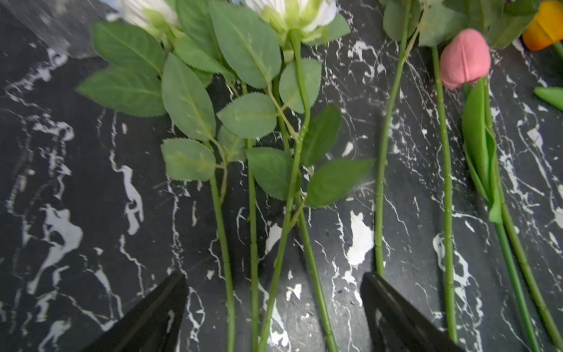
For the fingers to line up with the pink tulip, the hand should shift 17 cm right.
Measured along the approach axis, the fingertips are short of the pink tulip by 14 cm.
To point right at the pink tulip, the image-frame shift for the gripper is up.
